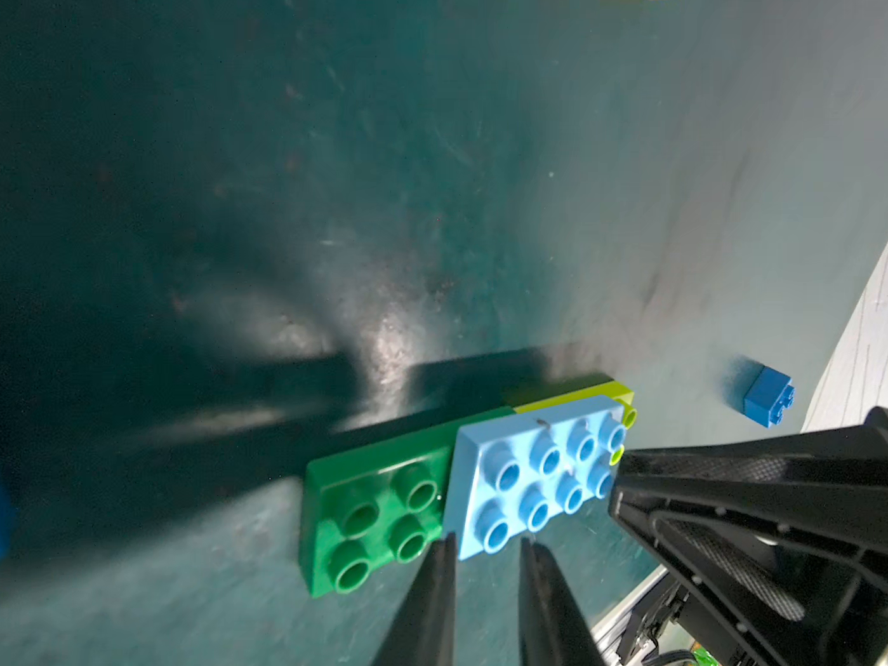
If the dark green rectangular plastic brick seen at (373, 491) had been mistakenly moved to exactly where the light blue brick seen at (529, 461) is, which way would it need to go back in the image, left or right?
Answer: left
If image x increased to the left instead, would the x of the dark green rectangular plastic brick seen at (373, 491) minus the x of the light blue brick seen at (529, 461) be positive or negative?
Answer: positive
